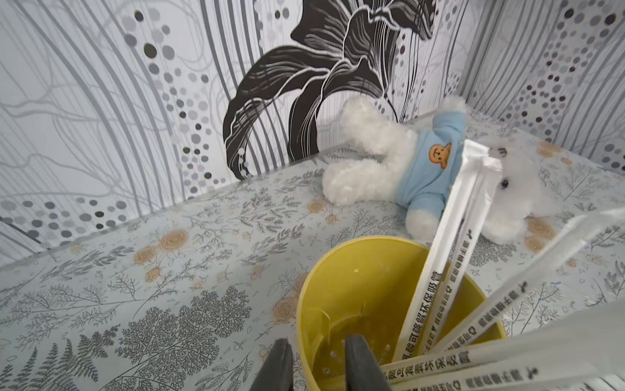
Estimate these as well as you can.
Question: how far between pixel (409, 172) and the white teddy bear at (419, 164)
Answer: 1.6 cm

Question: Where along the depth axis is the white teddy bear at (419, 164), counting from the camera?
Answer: 37.5 cm

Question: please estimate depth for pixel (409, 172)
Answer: 38.0 cm

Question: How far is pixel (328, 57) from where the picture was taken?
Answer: 48.0 cm

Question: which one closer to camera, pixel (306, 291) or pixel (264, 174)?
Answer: Pixel (306, 291)

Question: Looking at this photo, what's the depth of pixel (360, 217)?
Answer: 41.0 cm

